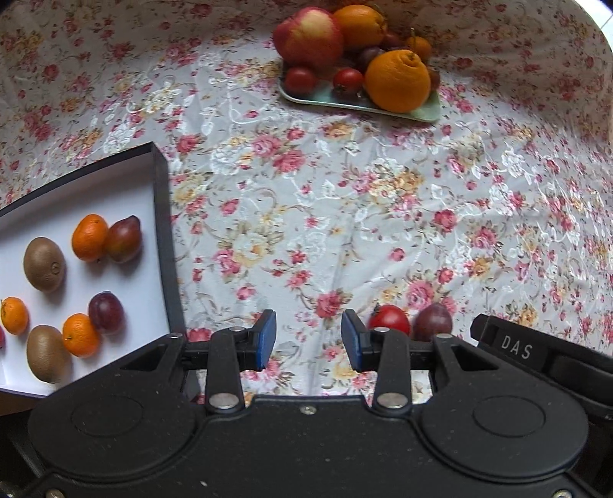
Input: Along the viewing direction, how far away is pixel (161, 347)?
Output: 0.084 metres
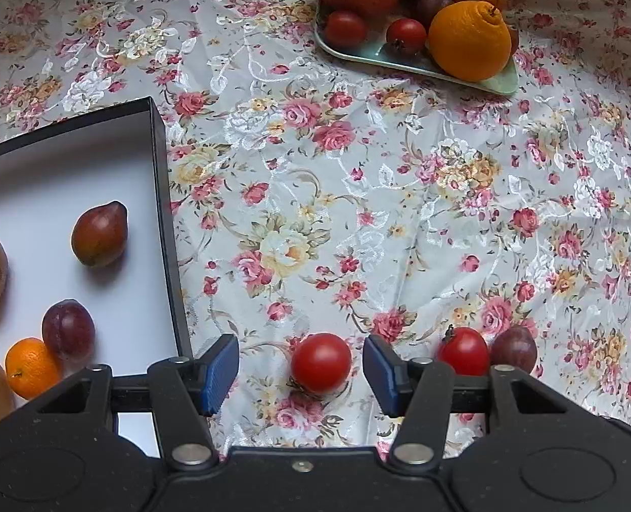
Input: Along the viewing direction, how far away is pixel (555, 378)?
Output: 0.237 metres
